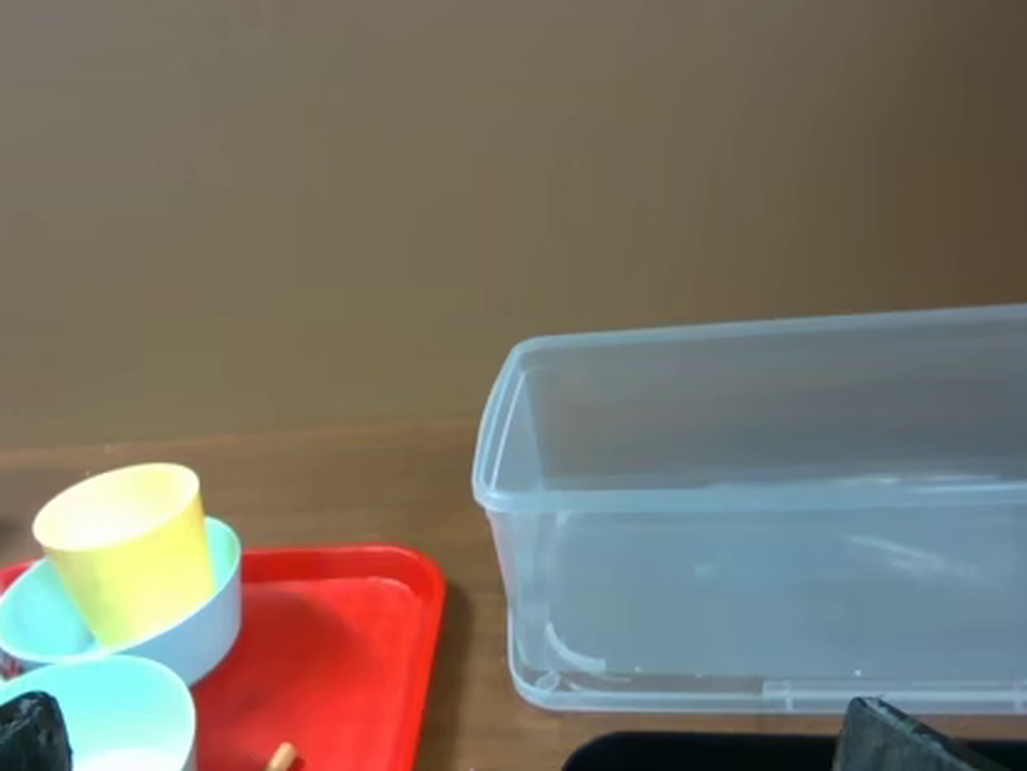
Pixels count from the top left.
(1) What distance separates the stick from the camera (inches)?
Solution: 12.8 inches.
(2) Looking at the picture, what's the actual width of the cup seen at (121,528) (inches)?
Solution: 2.6 inches.
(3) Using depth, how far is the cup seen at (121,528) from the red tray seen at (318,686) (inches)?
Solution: 4.6 inches.
